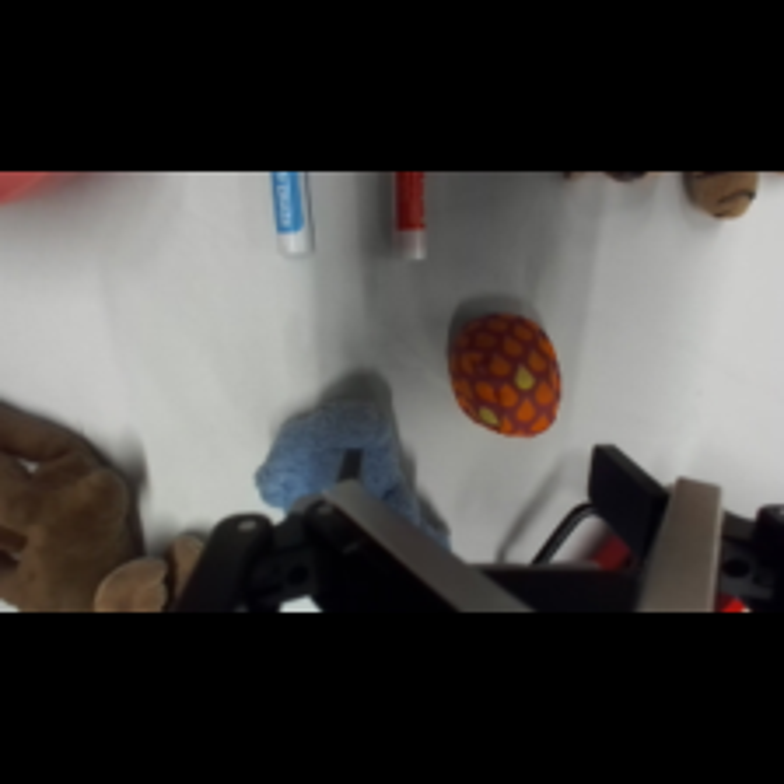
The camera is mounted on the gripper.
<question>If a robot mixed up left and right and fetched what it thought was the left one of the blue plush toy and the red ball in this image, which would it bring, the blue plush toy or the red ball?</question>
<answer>the red ball</answer>
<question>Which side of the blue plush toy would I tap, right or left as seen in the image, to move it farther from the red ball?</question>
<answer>right</answer>
